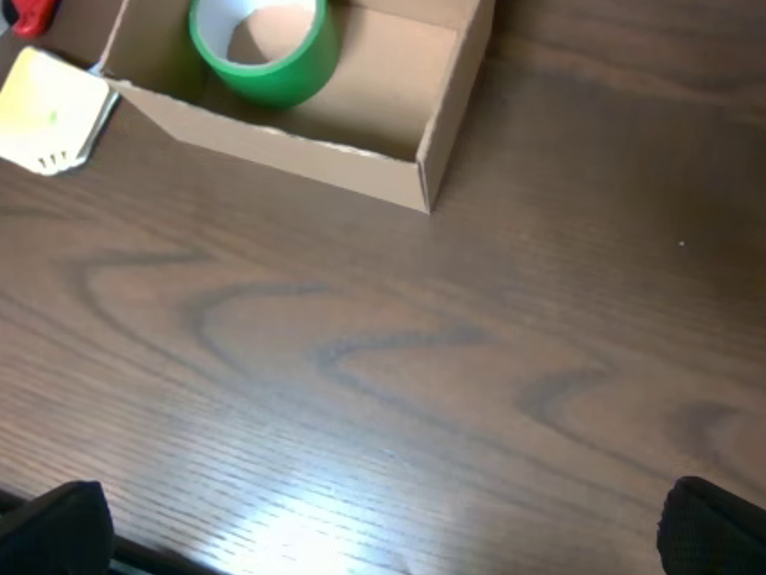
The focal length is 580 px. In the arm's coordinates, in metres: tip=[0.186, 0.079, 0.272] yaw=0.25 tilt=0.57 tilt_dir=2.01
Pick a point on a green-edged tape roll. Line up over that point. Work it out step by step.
Green-edged tape roll: at (281, 81)
Where the gripper would land: (435, 422)
Gap right in the picture ≈ -0.094 m
Gap up in the picture ≈ 0.212 m
Picture right, in the arm's axes = (cos(yaw), sin(yaw)) = (cos(0.25), sin(0.25)) = (0.969, 0.247)
Picture up, in the arm's axes = (-sin(yaw), cos(yaw)) = (-0.247, 0.969)
Move = gap right * picture right + gap up * picture up = -0.094 * (0.969, 0.247) + 0.212 * (-0.247, 0.969) = (-0.143, 0.182) m
New position = tip + move = (0.186, 0.079) + (-0.143, 0.182) = (0.043, 0.261) m
Distance to move = sqrt((-0.143)^2 + 0.182^2) = 0.231 m
Lined up before moving (within 0.02 m)? 0.231 >= 0.02, so no
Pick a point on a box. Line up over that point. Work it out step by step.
Box: at (373, 110)
Where the gripper would land: (435, 422)
Gap right in the picture ≈ -0.042 m
Gap up in the picture ≈ 0.211 m
Picture right, in the arm's axes = (cos(yaw), sin(yaw)) = (cos(0.25), sin(0.25)) = (0.969, 0.247)
Picture up, in the arm's axes = (-sin(yaw), cos(yaw)) = (-0.247, 0.969)
Move = gap right * picture right + gap up * picture up = -0.042 * (0.969, 0.247) + 0.211 * (-0.247, 0.969) = (-0.093, 0.194) m
New position = tip + move = (0.186, 0.079) + (-0.093, 0.194) = (0.093, 0.273) m
Distance to move = sqrt((-0.093)^2 + 0.194^2) = 0.215 m
Lined up before moving (within 0.02 m)? 0.215 >= 0.02, so no
